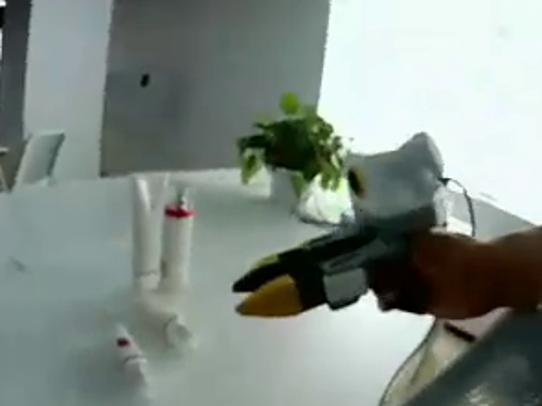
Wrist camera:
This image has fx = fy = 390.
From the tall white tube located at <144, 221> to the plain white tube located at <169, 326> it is 16.3 cm.
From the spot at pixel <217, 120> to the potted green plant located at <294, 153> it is 200.7 cm.
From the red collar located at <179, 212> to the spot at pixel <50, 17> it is 274.4 cm.
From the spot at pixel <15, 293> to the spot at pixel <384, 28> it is 268.2 cm.
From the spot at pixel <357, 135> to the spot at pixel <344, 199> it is 137.6 cm.
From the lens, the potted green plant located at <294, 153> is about 122.8 cm away.
